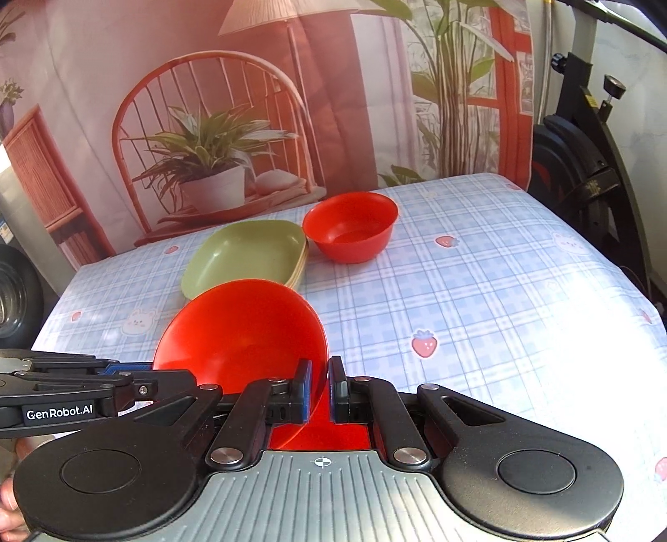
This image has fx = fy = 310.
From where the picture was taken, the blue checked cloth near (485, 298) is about thirty-one centimetres away.
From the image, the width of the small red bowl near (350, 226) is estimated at eleven centimetres.
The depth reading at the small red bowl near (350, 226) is forty-two centimetres.
